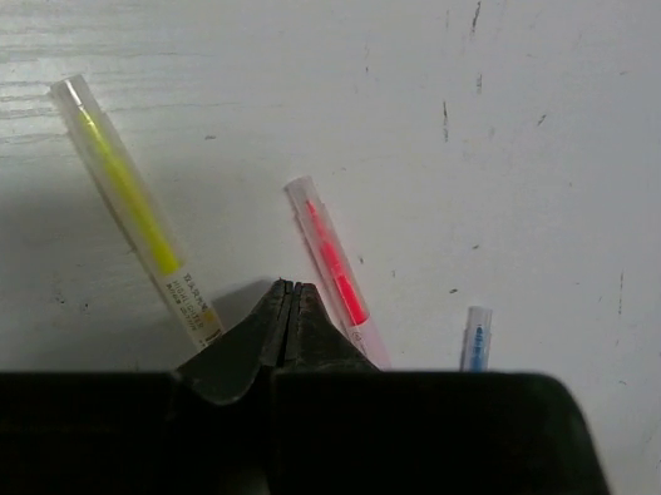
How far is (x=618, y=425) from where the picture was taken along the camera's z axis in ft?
1.00

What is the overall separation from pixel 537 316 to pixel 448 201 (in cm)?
8.7

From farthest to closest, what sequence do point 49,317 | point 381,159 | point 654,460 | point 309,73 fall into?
1. point 654,460
2. point 381,159
3. point 309,73
4. point 49,317

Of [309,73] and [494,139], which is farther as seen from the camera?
[494,139]

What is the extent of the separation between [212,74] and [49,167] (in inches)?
1.97

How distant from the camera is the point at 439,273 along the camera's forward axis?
0.653 ft

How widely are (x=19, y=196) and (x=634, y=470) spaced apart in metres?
0.38

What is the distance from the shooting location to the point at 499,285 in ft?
0.73

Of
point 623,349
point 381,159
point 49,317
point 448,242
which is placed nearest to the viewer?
point 49,317

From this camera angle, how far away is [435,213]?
194 mm

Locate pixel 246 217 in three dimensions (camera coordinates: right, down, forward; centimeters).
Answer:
(-2.5, -0.9, 14.8)

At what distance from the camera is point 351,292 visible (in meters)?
0.17

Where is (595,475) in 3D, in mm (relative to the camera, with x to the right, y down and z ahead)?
(17, 14, 32)

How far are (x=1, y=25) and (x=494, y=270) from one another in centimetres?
19.4

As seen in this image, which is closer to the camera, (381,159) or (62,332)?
(62,332)

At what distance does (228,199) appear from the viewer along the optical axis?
0.14 metres

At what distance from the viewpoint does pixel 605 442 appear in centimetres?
29.8

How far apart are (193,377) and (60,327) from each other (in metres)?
0.07

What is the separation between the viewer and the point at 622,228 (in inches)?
11.01

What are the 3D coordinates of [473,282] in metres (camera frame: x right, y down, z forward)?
(0.061, 0.015, 0.212)

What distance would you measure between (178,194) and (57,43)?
0.154 feet

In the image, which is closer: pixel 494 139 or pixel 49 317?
pixel 49 317

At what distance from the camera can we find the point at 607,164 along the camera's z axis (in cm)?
26.3
